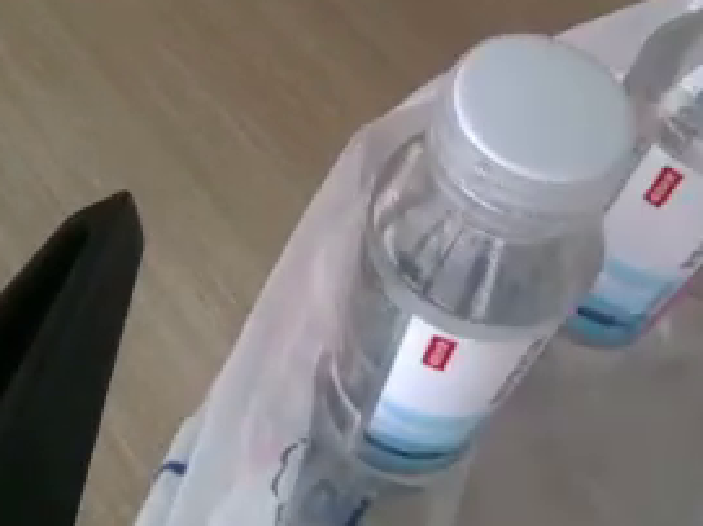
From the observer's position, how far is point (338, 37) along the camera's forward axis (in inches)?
16.66

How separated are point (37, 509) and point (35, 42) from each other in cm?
35.2

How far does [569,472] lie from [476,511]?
41mm

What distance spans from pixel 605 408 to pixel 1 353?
288 millimetres

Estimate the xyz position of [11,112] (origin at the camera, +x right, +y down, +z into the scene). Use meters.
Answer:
(-0.147, -0.066, 0.375)

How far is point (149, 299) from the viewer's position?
0.34 metres

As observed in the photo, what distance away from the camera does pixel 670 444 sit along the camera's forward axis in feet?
1.09

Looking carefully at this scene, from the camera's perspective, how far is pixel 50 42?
0.40 metres

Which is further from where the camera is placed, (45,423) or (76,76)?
(76,76)

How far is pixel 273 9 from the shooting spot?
42.8 cm

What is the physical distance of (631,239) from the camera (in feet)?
0.82

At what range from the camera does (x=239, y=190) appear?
0.37 meters

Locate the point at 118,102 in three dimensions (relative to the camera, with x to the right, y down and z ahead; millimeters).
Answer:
(-104, -73, 385)

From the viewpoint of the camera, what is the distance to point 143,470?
30.8cm

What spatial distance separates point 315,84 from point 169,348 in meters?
0.15

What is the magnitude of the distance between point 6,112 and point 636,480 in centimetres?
30.6

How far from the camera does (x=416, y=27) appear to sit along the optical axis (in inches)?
17.10

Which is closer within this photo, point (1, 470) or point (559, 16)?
point (1, 470)

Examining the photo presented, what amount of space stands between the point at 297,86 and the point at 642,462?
0.750ft

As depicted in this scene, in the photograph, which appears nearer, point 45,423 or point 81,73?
point 45,423

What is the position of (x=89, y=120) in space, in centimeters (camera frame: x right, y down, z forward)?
(-11.4, -6.3, 37.8)
